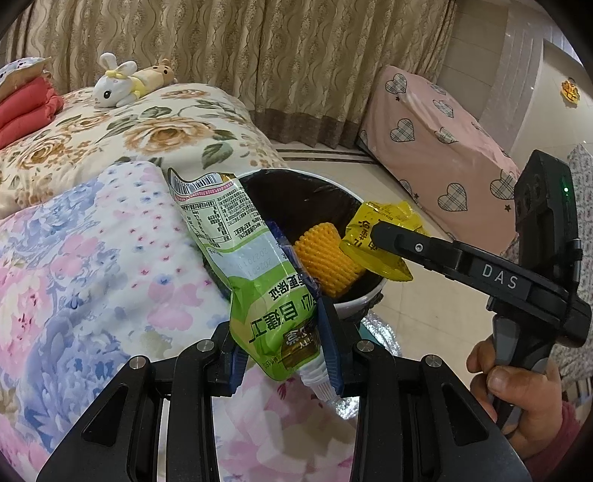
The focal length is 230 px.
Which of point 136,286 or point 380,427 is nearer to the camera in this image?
point 380,427

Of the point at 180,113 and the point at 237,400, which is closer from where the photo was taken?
the point at 237,400

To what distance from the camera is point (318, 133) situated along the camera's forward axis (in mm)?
1692

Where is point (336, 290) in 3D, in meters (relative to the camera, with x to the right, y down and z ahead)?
(0.042, 0.052, 0.239)

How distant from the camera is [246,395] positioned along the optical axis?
0.140 m

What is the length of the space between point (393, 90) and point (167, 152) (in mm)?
1674

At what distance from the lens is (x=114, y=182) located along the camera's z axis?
0.878 ft

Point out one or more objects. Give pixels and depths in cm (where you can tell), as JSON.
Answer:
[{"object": "plush rabbit", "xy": [115, 85], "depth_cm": 41.3}, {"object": "bin", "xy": [365, 296], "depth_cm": 18.8}, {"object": "pink heart-patterned cover", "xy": [439, 162], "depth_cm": 121.5}, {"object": "yellow foam fruit net", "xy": [326, 260]}, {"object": "yellow wrapper", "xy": [359, 243], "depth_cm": 17.5}]

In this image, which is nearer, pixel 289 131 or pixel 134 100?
pixel 134 100

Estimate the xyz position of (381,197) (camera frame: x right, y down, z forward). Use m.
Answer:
(0.551, -0.283, 1.417)

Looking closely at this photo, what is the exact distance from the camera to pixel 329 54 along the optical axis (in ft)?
3.946

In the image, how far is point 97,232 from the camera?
203mm

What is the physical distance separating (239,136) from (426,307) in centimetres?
93.9

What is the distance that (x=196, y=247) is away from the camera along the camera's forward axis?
0.232 m

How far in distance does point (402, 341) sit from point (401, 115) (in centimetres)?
144.7

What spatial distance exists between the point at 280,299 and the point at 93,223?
28.0cm

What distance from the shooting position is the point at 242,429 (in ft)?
0.397

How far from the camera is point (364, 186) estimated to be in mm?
1461
